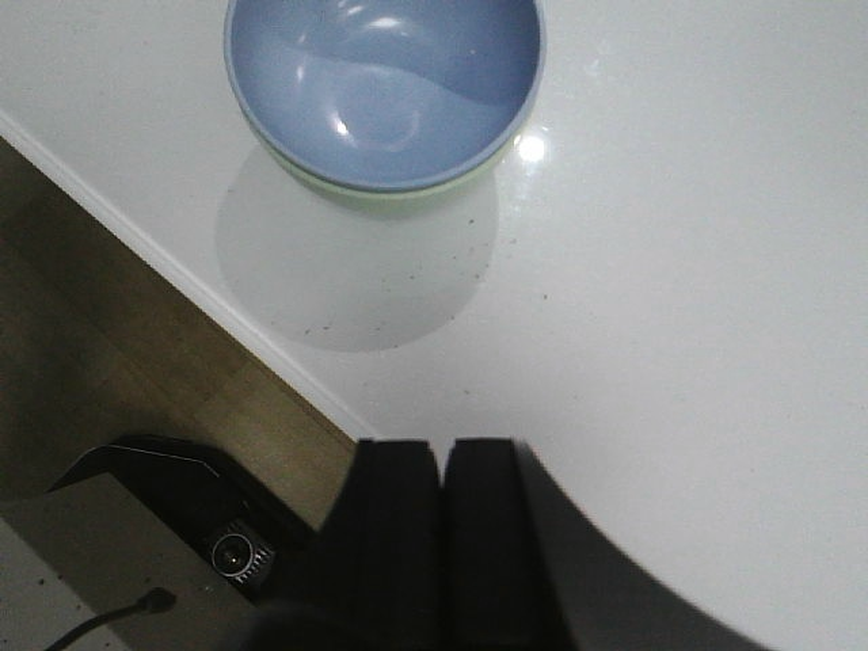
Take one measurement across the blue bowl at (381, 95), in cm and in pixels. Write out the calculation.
True size ≈ 12.3 cm
Edge pixels: (236, 96), (533, 96)
Size in the image = 533 - 236 = 297 px
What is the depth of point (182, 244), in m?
0.329
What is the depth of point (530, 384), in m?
0.312
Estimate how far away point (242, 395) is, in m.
1.102
